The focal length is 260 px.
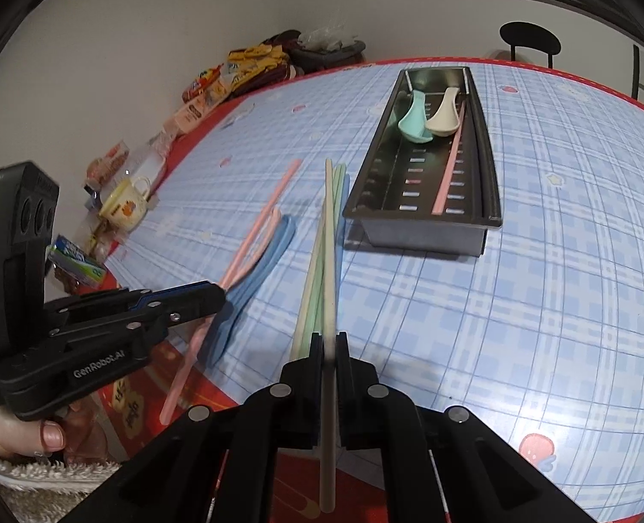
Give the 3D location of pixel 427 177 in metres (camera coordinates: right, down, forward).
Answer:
(0.090, -0.074, 0.206)

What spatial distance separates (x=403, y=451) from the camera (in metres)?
0.05

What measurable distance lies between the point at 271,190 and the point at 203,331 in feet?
0.60

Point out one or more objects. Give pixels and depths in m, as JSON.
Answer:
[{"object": "spoons", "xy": [446, 118], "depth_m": 0.227}, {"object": "tray", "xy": [419, 240], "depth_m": 0.162}, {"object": "beige chopstick", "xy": [330, 261], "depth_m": 0.178}]

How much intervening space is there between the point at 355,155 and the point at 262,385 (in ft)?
0.77

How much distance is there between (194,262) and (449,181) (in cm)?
27.3

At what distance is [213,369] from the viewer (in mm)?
188

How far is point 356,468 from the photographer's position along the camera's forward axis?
11.2 cm

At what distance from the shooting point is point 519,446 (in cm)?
8.2

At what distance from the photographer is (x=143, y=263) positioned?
0.34 metres

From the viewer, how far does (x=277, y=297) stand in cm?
20.0

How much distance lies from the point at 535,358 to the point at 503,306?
3.8 cm

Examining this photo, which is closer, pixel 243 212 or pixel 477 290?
pixel 477 290

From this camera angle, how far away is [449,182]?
7.41 inches

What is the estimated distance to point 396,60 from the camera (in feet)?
1.38

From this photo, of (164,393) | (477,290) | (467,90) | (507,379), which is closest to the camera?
(507,379)

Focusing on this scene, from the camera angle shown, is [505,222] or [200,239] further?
[200,239]

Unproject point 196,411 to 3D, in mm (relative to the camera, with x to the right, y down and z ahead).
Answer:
(-39, 46, 64)
